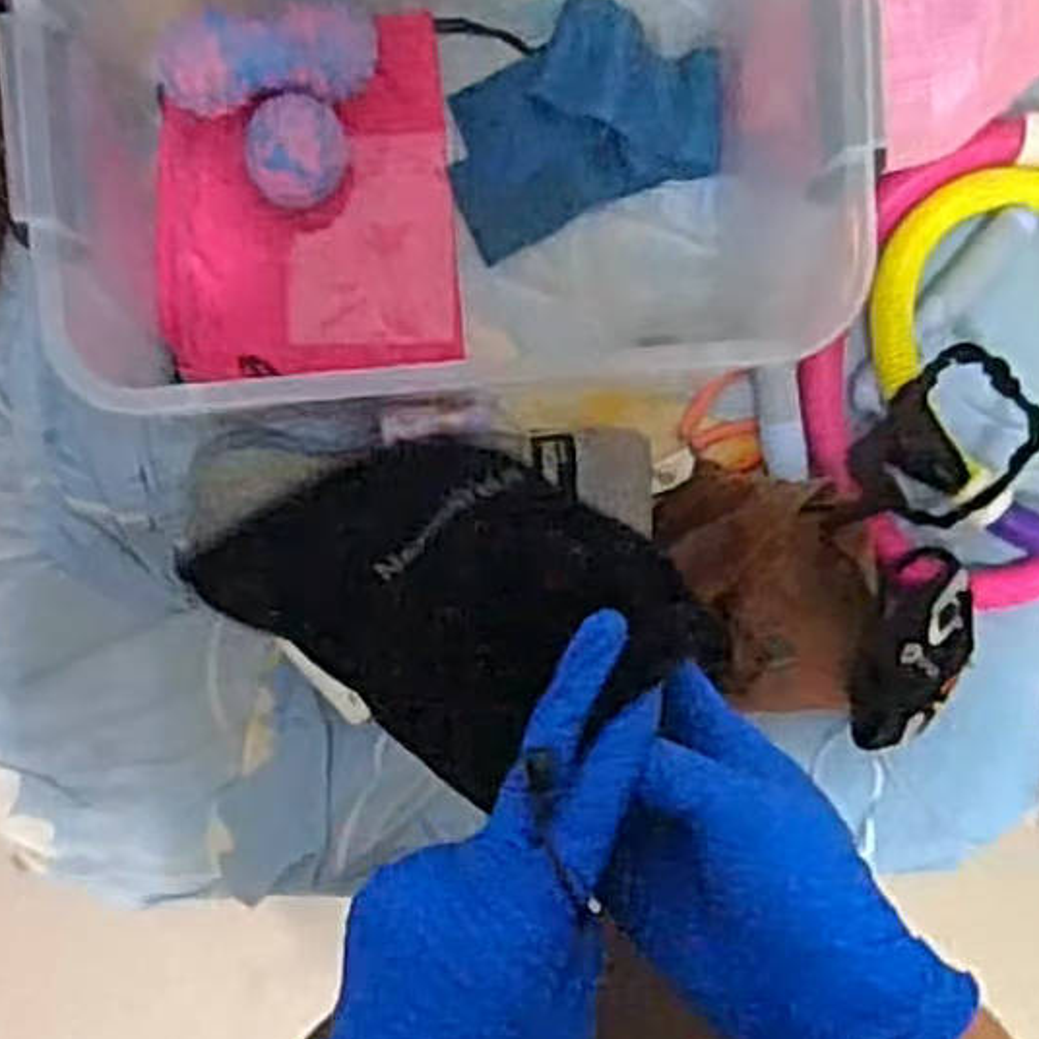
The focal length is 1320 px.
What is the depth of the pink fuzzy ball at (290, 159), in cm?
90.2
